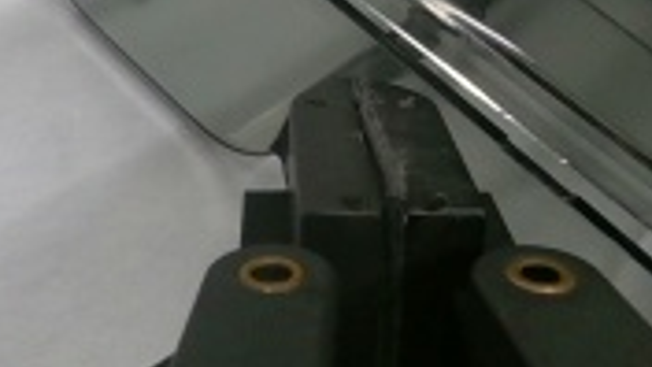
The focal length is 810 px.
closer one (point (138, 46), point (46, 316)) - Point (46, 316)
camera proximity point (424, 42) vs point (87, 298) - Point (424, 42)
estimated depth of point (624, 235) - 0.090 m
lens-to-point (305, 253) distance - 0.072 m
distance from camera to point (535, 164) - 0.093 m
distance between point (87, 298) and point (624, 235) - 0.075 m
